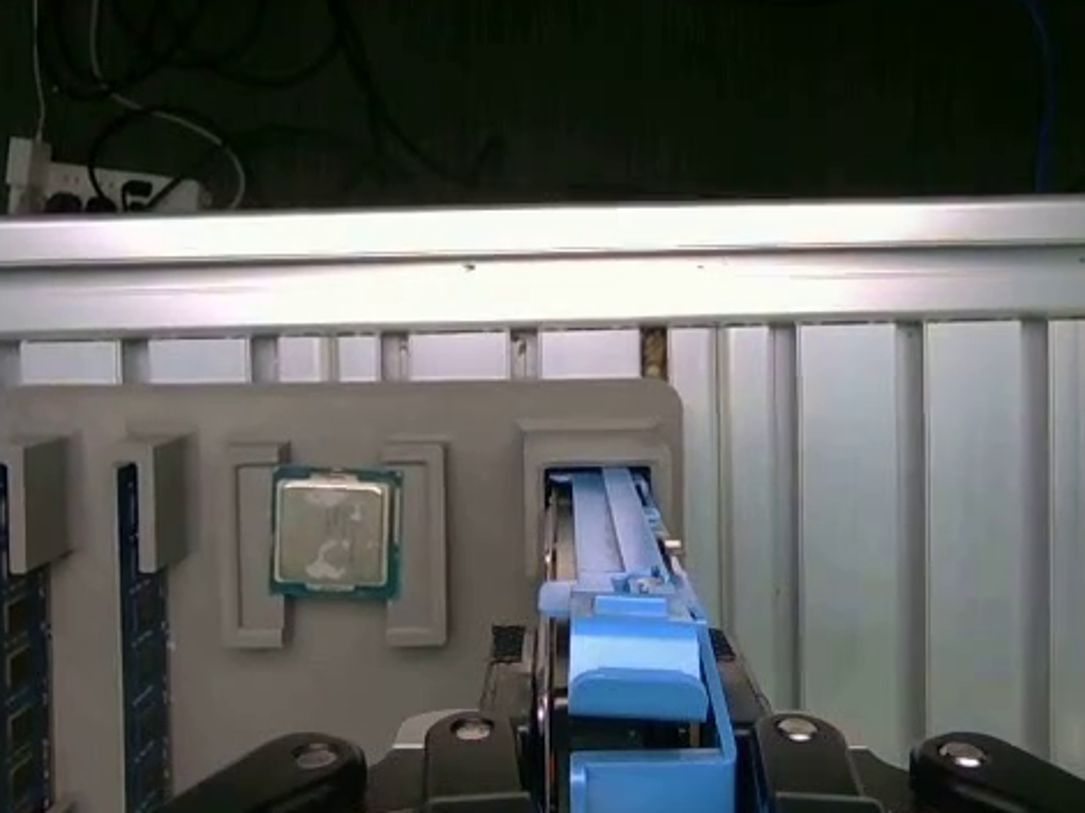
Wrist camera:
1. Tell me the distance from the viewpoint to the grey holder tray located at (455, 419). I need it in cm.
27.1
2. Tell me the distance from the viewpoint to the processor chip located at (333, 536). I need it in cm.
26.1
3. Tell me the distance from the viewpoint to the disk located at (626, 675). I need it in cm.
12.0
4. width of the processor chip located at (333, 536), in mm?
36
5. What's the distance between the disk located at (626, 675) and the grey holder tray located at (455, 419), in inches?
6.2
